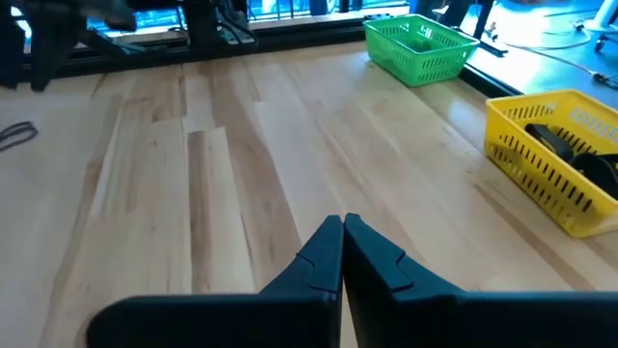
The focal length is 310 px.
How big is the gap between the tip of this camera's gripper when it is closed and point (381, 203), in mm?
191

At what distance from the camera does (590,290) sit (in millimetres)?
228

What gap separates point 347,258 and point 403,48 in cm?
42.3

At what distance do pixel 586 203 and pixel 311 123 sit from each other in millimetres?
277

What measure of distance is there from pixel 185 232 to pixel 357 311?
0.223 m

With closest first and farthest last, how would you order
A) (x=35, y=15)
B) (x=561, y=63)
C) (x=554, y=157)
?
1. (x=554, y=157)
2. (x=35, y=15)
3. (x=561, y=63)

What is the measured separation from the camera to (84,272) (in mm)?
238

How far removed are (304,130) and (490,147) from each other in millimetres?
206

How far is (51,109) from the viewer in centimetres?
41.9

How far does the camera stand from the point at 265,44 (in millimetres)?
561

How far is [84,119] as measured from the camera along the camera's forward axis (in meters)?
0.400

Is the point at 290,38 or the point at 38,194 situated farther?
the point at 290,38

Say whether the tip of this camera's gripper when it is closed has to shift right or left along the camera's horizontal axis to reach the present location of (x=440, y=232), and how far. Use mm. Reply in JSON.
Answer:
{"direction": "right", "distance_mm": 96}

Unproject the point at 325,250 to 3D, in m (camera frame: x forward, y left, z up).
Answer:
(0.075, -0.002, -0.018)

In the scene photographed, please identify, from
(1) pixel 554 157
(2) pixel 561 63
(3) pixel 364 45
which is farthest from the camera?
(2) pixel 561 63

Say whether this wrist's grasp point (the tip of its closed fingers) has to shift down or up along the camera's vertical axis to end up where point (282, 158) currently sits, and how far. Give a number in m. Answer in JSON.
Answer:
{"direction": "up", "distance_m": 0.036}

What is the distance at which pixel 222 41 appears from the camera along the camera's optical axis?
0.545 metres

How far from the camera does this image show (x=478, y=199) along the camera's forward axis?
29.5 cm

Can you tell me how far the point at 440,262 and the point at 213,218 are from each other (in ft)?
0.635

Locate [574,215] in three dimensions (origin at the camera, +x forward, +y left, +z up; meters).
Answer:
(0.258, -0.215, -0.034)

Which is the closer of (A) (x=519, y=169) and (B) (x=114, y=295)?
(B) (x=114, y=295)

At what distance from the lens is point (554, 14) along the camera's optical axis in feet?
11.346

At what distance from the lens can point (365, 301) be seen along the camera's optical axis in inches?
2.92

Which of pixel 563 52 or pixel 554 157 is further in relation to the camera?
pixel 563 52

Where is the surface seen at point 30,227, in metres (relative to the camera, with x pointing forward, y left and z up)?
(0.271, 0.248, -0.046)

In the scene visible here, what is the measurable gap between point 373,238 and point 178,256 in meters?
0.213

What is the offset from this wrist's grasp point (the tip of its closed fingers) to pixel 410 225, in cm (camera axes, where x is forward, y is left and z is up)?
(16.4, -7.2, -2.6)
